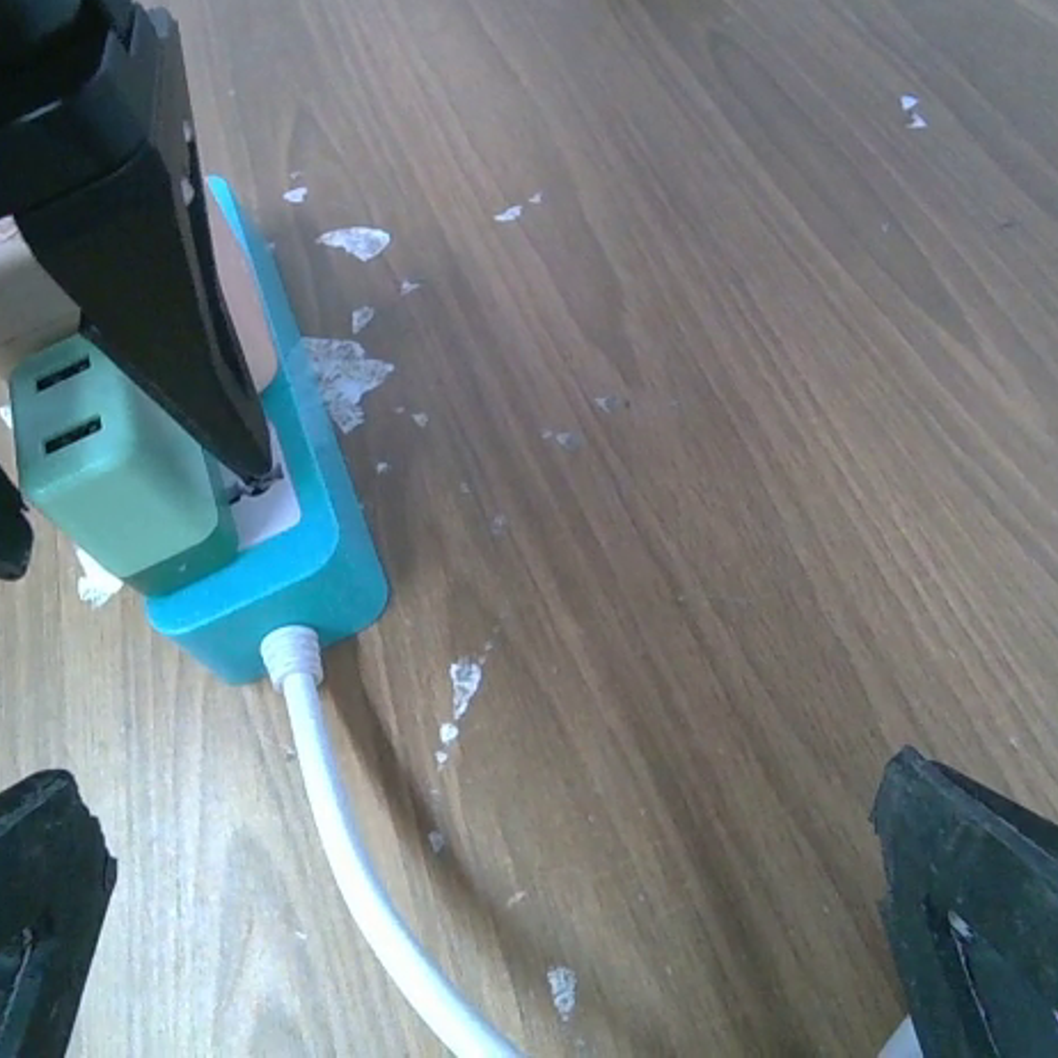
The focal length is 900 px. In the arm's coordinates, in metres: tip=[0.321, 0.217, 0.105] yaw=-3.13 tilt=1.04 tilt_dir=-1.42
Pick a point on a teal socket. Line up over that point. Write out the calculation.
Teal socket: pixel (108, 463)
Going straight down, the gripper lands at: (602, 936)
Gap right in the image ~ -0.079 m
Gap up in the image ~ 0.074 m
Image right, in the arm's axes = (cos(yaw), sin(yaw)) = (cos(-3.13), sin(-3.13)) = (-1.000, -0.012)
Image up, in the arm's axes = (-sin(yaw), cos(yaw)) = (0.012, -1.000)
Move = gap right * image right + gap up * image up = -0.079 * (-1.000, -0.012) + 0.074 * (0.012, -1.000) = (0.080, -0.073) m
Target = tip + move = (0.321, 0.217) + (0.080, -0.073) = (0.401, 0.144) m
Distance to move = sqrt(0.080**2 + (-0.073)**2) = 0.108 m
Already lined up (within 0.02 m)? 0.108 >= 0.02, so no
